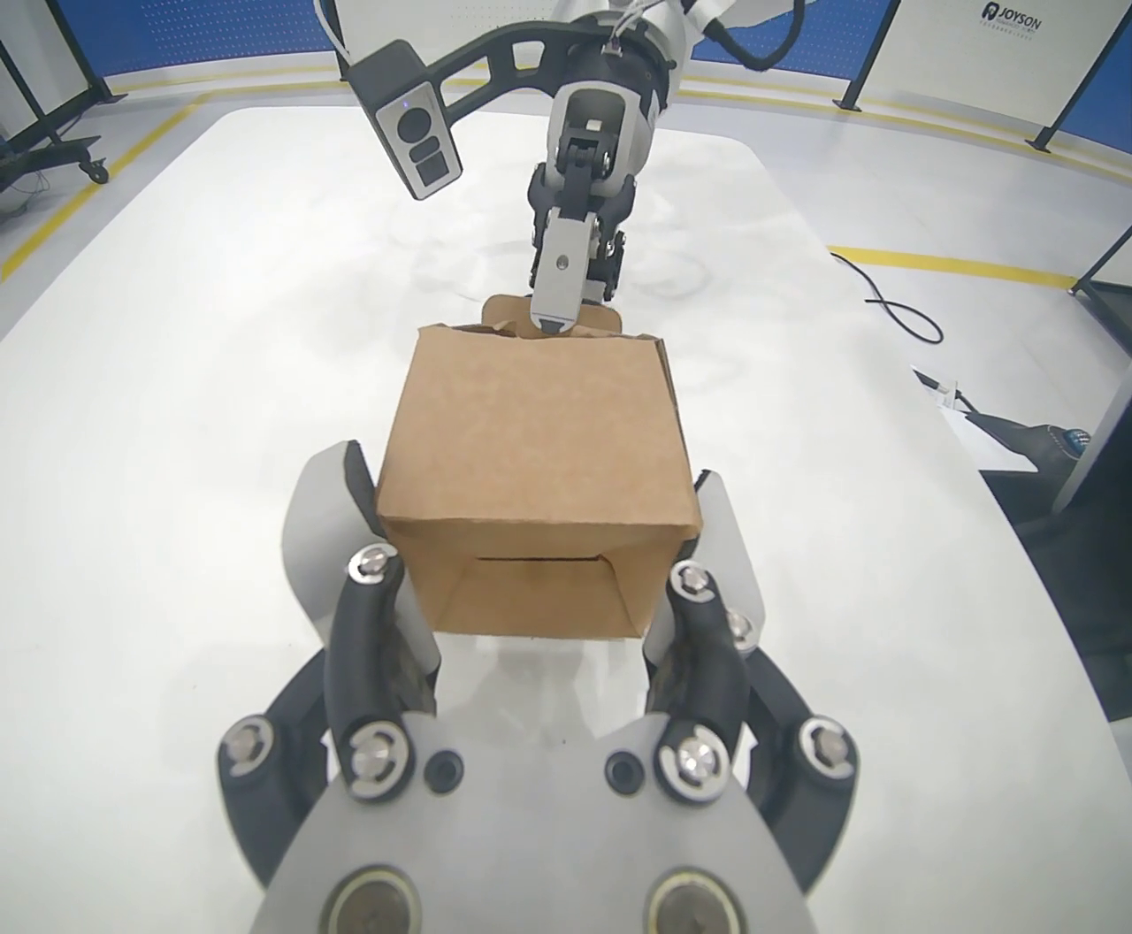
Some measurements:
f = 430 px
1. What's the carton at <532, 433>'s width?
7.9 cm.
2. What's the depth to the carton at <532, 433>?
11.6 cm.
